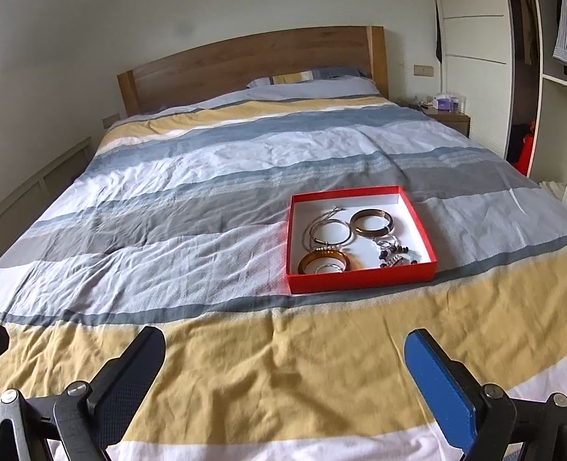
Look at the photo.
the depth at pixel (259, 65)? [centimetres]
163.0 cm.
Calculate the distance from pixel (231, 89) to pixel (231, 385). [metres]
1.852 m.
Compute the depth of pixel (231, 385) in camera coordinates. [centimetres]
26.0 cm.
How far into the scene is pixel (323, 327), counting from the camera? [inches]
12.7 in.
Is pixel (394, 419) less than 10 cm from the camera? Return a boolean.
False
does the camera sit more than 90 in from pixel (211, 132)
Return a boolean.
False
